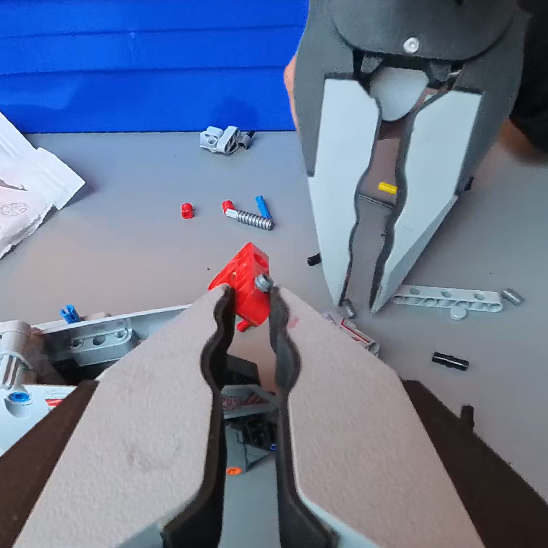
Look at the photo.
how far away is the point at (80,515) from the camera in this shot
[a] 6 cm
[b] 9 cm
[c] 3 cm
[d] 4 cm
a
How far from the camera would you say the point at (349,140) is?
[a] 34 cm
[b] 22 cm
b
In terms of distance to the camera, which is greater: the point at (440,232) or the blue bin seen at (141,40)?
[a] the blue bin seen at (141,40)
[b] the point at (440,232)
a
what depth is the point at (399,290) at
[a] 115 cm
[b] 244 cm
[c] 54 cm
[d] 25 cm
d
